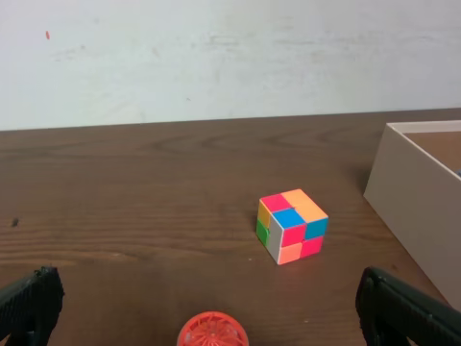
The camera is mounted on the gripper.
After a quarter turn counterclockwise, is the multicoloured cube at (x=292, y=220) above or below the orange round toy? above
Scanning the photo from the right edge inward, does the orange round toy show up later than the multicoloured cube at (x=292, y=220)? yes
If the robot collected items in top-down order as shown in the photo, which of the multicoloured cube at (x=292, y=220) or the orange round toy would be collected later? the orange round toy
